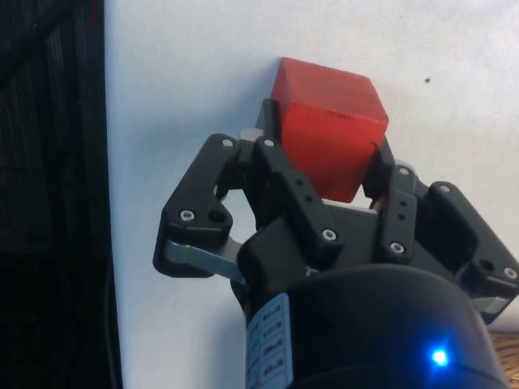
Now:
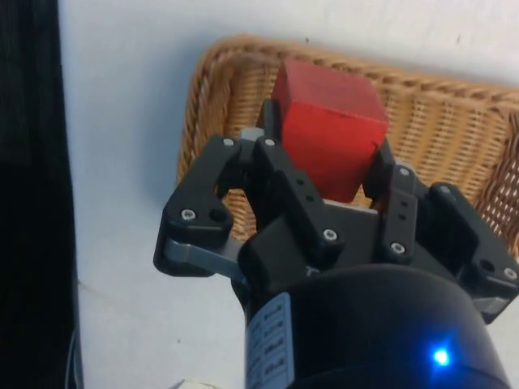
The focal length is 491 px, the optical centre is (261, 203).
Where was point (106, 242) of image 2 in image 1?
out of view
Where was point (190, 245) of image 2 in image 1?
moved
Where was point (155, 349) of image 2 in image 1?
out of view
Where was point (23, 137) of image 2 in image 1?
[45, 238]
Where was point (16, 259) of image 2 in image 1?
[44, 358]
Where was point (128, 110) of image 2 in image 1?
[180, 366]
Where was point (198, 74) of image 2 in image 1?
out of view
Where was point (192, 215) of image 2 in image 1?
moved
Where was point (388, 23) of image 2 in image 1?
hidden
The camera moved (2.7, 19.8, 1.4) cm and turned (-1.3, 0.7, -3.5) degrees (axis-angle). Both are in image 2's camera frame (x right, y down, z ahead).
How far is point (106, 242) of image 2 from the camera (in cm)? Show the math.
In image 1: out of view, so can't triangulate
Estimated depth ≈ 49.4 cm
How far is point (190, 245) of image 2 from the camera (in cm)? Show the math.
In image 1: it moved, so can't triangulate
Estimated depth ≈ 14.8 cm
